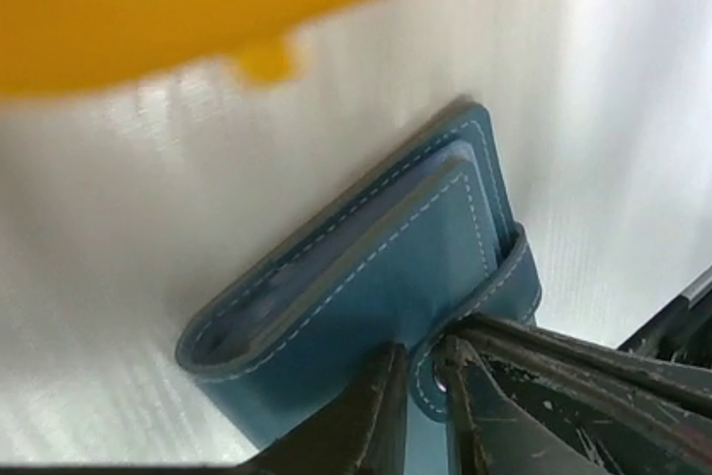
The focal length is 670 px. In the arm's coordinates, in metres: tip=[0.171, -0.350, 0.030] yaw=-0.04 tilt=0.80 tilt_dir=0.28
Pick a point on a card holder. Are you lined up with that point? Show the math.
Card holder: at (419, 249)
Where the gripper would land if it went straight down: (367, 317)
Gap right in the picture ≈ 0.002 m
Gap up in the picture ≈ 0.026 m
Picture right, in the arm's axes = (cos(yaw), sin(yaw)) = (cos(-0.04), sin(-0.04)) = (0.999, -0.040)
Picture up, in the arm's axes = (-sin(yaw), cos(yaw)) = (0.040, 0.999)
Move = gap right × picture right + gap up × picture up = 0.002 × (0.999, -0.040) + 0.026 × (0.040, 0.999) = (0.003, 0.026) m
Goal = tip + move = (0.171, -0.350) + (0.003, 0.026) = (0.174, -0.324) m
Distance to move = √(0.003² + 0.026²) = 0.026 m
Lined up (within 0.02 m)? 0.026 ≥ 0.02, so no
